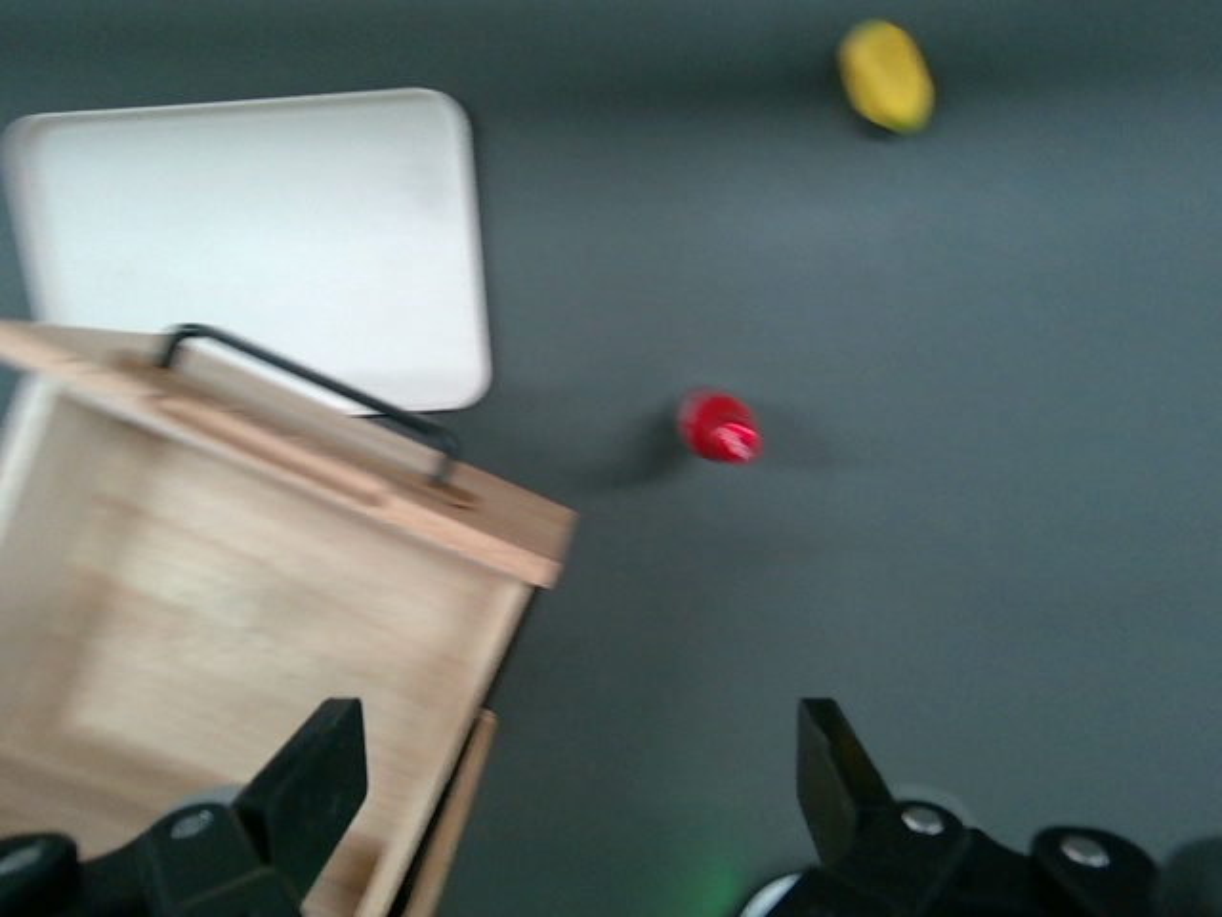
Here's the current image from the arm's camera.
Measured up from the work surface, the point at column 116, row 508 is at 0.28 metres.
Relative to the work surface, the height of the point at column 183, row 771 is 0.28 metres.
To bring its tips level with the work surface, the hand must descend 0.52 metres.
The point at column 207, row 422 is 0.35 metres above the work surface.
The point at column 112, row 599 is 0.28 metres above the work surface.
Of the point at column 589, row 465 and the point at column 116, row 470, the point at column 589, row 465 is lower.
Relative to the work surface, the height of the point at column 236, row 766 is 0.28 metres.
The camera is 0.67 metres above the work surface.
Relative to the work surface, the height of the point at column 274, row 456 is 0.35 metres.
